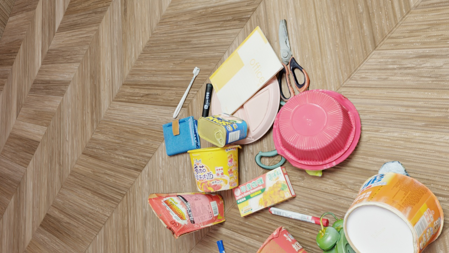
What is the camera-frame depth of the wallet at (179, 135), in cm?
100.0
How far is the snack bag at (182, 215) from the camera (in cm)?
83.4
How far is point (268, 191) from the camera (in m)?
0.796
